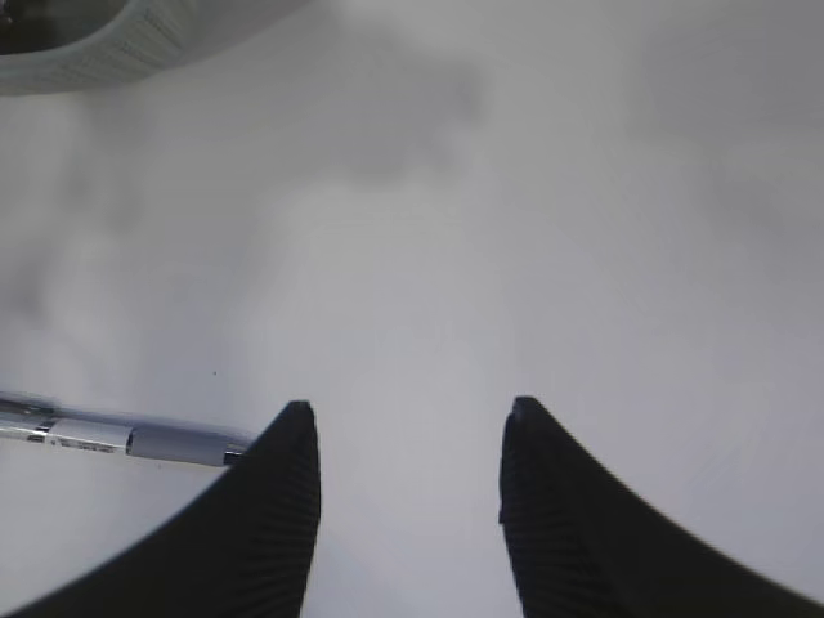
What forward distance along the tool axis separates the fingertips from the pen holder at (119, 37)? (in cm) Still 9.5 cm.
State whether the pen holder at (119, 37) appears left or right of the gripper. left
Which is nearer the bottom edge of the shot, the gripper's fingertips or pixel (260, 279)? The gripper's fingertips are nearer the bottom of the shot than pixel (260, 279).
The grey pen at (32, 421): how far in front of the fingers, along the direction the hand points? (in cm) Roughly 12.3 cm ahead of the tips.
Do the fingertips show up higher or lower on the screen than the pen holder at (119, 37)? The fingertips are lower in the image.
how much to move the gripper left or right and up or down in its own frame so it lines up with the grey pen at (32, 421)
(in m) Move 0.155 m left and 0.089 m down.
